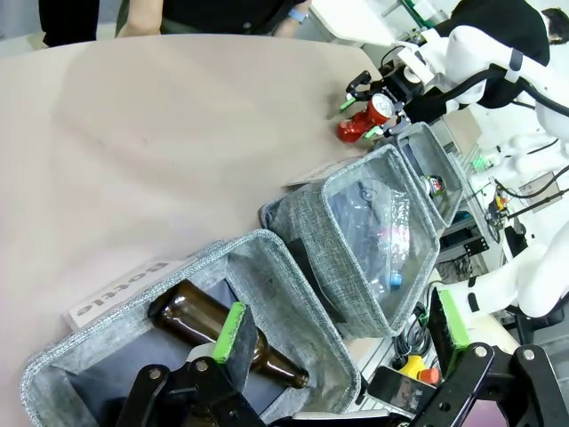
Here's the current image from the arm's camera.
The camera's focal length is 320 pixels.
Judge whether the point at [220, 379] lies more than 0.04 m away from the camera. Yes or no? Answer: yes
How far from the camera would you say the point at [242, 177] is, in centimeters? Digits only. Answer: 44.0
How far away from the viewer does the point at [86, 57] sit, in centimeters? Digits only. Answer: 34.1
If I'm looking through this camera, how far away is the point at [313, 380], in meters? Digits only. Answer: 0.369
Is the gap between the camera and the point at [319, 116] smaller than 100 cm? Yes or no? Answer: yes
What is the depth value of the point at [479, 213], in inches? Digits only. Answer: 62.6
